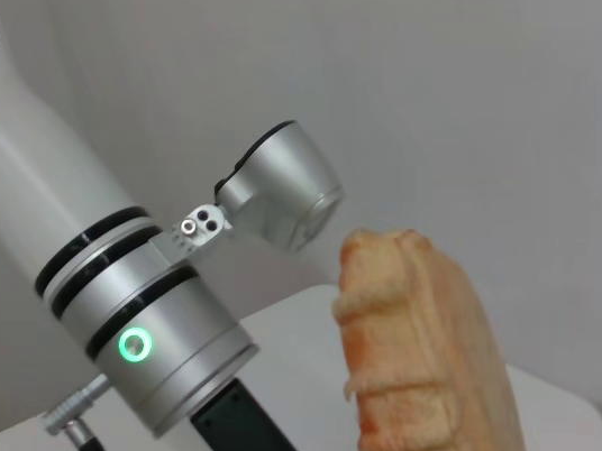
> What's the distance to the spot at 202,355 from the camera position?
269 millimeters
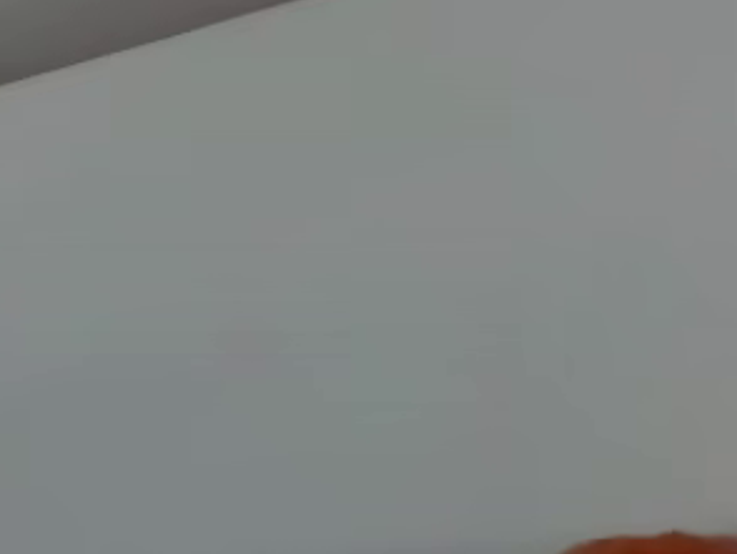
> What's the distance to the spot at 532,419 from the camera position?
253 millimeters
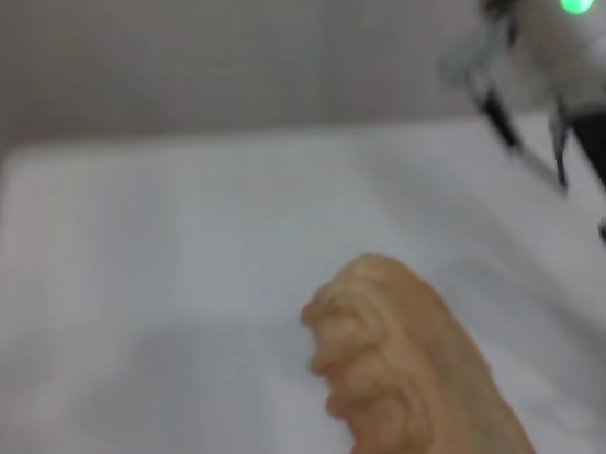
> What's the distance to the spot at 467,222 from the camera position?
540 millimeters
